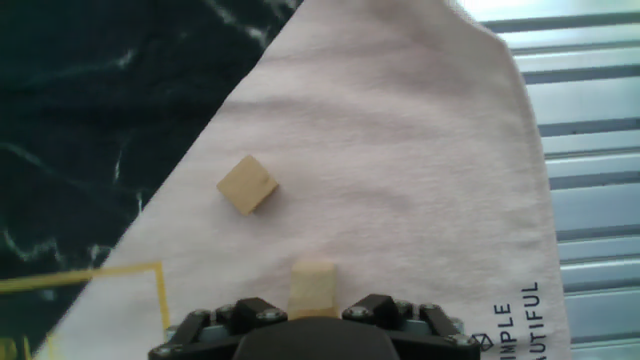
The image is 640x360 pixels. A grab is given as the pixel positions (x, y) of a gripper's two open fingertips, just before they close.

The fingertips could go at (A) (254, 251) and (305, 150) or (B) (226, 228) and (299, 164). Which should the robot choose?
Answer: B

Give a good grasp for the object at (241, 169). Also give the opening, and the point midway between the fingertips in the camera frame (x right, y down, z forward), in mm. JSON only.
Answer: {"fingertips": [[225, 210], [278, 157]], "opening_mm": 55, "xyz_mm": [-52, 6, 328]}

